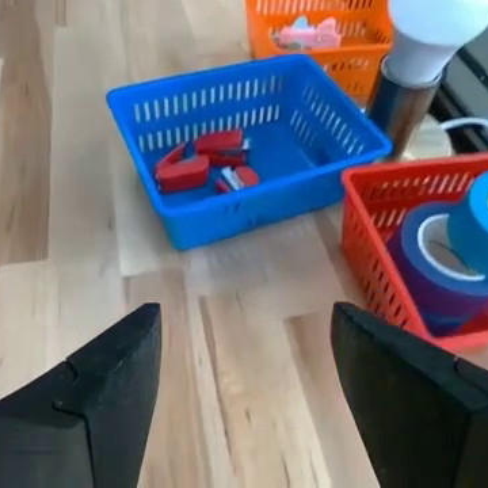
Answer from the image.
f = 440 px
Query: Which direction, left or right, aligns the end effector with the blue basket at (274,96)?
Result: right
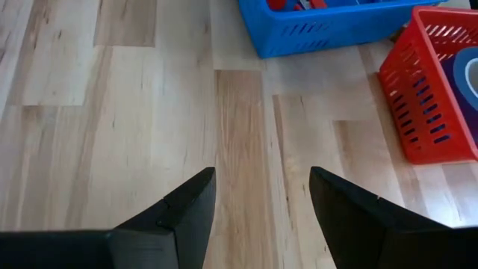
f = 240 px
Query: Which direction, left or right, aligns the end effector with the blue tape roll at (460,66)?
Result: right
